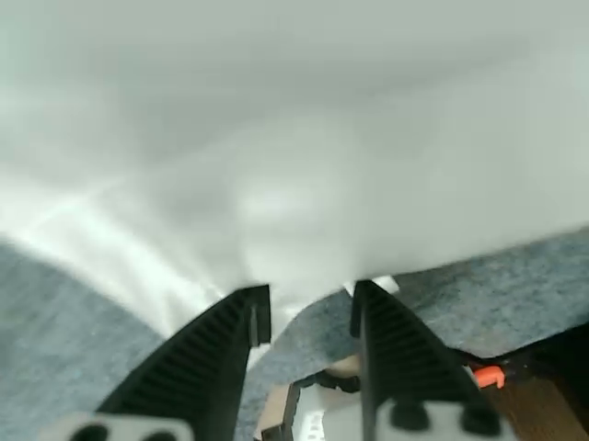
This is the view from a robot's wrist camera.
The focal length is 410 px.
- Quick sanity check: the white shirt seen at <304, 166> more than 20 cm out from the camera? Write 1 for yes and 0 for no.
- 0
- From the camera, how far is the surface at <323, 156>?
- The depth is 11.9 cm.
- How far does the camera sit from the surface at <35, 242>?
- 12.2 cm or so.
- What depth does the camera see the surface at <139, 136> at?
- Roughly 11.2 cm from the viewpoint.
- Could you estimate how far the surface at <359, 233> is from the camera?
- It's about 14.1 cm away.
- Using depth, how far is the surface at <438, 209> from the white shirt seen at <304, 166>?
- approx 5.6 cm
